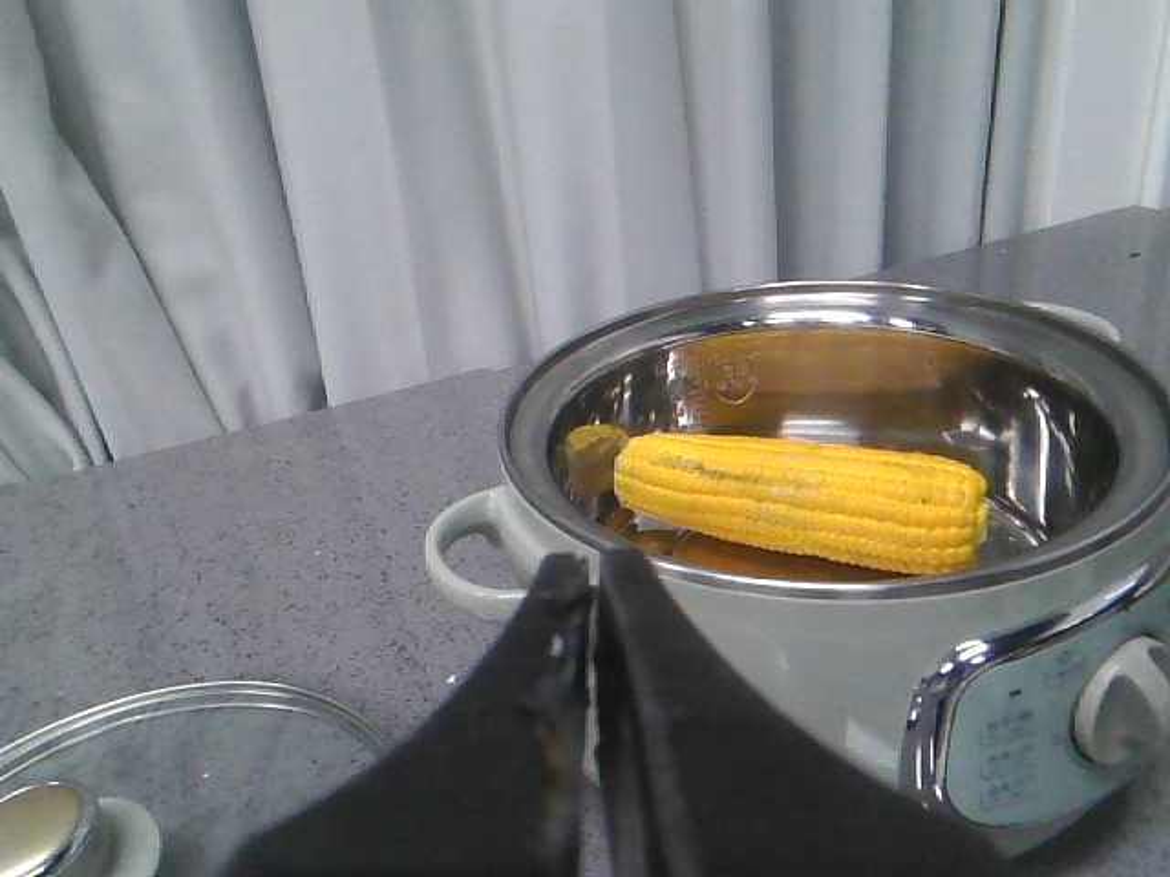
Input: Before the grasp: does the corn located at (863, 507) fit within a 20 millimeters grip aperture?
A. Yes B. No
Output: B
